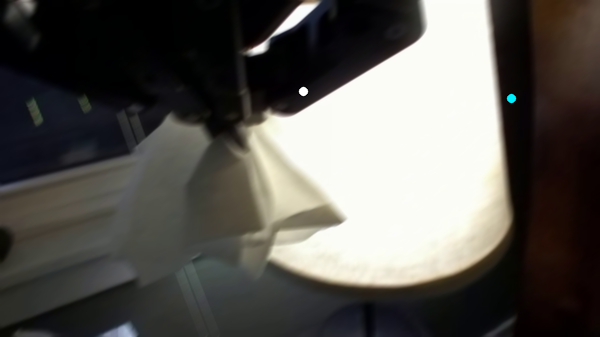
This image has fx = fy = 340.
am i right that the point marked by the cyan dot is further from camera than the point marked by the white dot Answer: Yep.
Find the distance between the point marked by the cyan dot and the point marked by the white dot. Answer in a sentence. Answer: The point marked by the cyan dot and the point marked by the white dot sit about 0.362 m from each other.
